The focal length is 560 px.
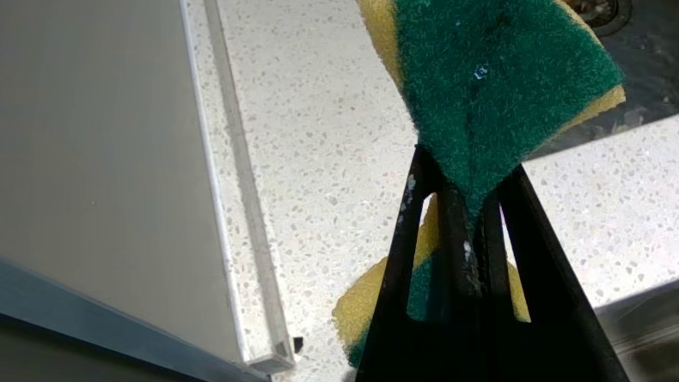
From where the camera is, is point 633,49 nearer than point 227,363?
No

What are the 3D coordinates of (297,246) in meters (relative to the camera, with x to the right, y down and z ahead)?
(-0.022, 0.031, 0.322)

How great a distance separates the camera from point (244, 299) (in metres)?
0.29

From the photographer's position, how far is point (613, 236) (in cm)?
30.6

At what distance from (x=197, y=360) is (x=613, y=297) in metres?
0.21

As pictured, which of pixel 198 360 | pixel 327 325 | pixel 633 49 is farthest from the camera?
pixel 633 49

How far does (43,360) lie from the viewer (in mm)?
183

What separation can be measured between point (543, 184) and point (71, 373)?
24.9cm

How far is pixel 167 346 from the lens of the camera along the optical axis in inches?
7.94

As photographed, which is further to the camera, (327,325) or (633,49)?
(633,49)

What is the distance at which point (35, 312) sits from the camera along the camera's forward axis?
0.15 metres

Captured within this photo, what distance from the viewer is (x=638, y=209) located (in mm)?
311

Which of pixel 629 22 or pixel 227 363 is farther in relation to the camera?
pixel 629 22

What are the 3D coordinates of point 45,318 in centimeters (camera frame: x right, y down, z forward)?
(-7.3, 3.2, 15.3)

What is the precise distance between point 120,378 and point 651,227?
27.9cm

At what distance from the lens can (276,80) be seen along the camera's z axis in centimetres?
36.4

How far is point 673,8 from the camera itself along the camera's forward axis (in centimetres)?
65.3

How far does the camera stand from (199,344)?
21.8 cm

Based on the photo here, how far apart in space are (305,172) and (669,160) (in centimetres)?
22.4

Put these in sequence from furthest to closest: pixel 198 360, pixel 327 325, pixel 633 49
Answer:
pixel 633 49
pixel 327 325
pixel 198 360

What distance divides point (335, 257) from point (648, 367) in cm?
97.8

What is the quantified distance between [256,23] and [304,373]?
22.8cm

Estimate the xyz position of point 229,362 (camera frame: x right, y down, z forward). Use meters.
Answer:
(-0.046, 0.073, 0.249)
